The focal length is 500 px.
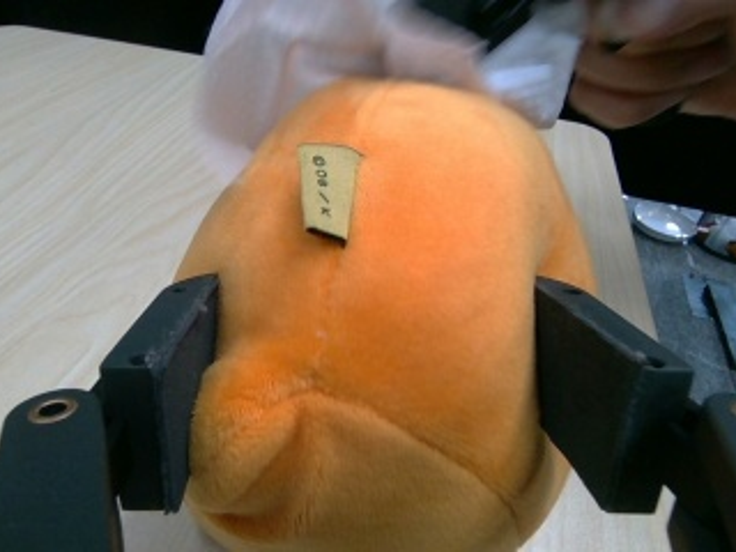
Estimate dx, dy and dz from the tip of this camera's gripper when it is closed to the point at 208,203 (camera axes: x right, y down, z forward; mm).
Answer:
(-91, -49, 165)

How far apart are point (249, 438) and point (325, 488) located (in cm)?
1.3

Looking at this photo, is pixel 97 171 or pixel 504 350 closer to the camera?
pixel 504 350

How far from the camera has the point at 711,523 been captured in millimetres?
59

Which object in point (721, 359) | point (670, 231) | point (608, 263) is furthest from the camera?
point (670, 231)

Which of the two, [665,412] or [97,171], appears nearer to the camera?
[665,412]

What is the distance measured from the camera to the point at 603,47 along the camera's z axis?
0.582 feet

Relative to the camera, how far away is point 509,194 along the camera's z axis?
106mm

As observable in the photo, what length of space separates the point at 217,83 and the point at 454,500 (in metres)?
0.12

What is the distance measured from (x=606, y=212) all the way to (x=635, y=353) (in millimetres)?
279

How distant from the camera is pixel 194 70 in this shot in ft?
1.42

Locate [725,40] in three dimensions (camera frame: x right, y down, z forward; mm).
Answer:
(122, -81, 182)

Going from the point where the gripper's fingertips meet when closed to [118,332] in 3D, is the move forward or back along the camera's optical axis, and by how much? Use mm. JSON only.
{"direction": "forward", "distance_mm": 87}

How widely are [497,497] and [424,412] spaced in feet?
0.06

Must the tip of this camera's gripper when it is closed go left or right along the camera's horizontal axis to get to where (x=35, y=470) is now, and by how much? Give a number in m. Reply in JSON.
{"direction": "left", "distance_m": 0.034}

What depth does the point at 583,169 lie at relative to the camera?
0.36 metres

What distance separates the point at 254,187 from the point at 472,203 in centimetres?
4.3

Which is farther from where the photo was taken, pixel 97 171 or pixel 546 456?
pixel 97 171

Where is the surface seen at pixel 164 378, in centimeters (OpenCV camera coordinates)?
(-2.6, 1.3, 6.2)

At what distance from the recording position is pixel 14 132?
0.32m

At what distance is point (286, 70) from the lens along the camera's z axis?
0.13 metres

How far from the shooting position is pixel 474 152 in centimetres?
10.7

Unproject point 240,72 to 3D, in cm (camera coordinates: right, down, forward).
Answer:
(-3.4, -5.5, 13.2)

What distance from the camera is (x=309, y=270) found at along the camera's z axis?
78 millimetres

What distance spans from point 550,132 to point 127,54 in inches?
15.02

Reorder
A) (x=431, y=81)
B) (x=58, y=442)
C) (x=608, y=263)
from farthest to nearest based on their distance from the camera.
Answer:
(x=608, y=263) > (x=431, y=81) > (x=58, y=442)

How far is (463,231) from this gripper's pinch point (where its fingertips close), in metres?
0.03
